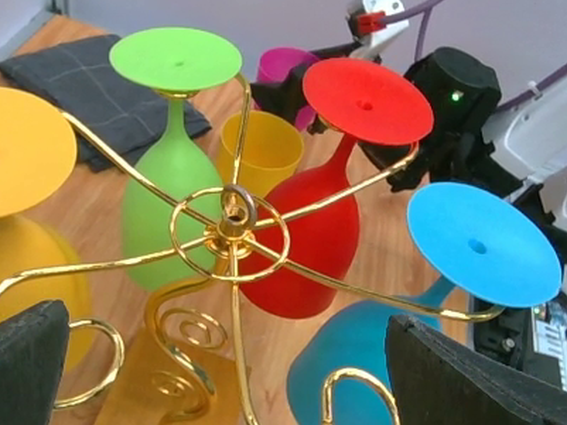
Checking: how far is the surface at (166, 30) from the surface at (40, 219)?
36.0 centimeters
Can you tell me whether the surface at (40, 219) or the surface at (166, 30) is closer to the camera?
The surface at (166, 30) is in front.
camera to the surface at (30, 34) distance pls
Looks like 84.7 centimeters.
Quick one: depth of the surface at (125, 325)?
Its depth is about 55.5 centimeters.
Tell me how far into the scene the surface at (325, 345) sits, measured from the camera.
Close to 33.6 centimeters.
Can you tell me whether the surface at (30, 390) or the surface at (27, 27) is closer to the camera?
That's the surface at (30, 390).
